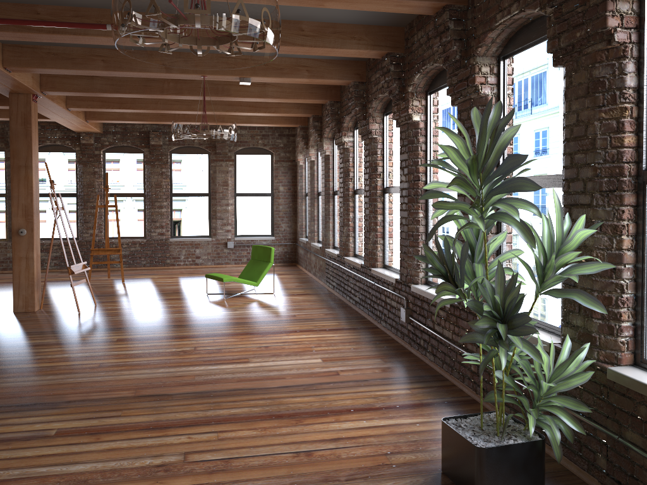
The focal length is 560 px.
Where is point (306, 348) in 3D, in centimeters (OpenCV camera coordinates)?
(-18, 140, 594)

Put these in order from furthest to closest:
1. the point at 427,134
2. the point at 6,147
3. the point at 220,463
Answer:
the point at 6,147 → the point at 427,134 → the point at 220,463

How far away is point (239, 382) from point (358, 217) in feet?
13.6

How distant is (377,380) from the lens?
193 inches

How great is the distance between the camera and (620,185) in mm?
2970

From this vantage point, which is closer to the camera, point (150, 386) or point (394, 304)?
point (150, 386)

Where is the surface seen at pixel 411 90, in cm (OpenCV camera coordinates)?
(90, -130, 577)

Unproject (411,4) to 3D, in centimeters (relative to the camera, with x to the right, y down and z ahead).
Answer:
(69, -168, 443)

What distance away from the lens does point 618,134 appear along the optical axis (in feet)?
9.77

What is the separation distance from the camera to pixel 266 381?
4890 mm

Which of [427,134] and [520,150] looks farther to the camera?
[427,134]

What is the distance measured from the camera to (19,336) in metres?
6.50

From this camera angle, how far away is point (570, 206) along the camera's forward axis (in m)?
3.29

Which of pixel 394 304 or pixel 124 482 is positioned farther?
pixel 394 304

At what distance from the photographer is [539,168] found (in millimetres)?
3916

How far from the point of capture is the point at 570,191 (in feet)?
10.7

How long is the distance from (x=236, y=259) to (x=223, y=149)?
2.61 metres

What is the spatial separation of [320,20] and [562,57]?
2918 millimetres

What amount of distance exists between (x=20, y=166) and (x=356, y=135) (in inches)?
191

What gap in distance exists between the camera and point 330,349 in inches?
233

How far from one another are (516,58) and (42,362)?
5.11m

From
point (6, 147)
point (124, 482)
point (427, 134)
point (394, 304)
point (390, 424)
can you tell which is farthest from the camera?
point (6, 147)

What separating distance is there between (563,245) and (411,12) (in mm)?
2649
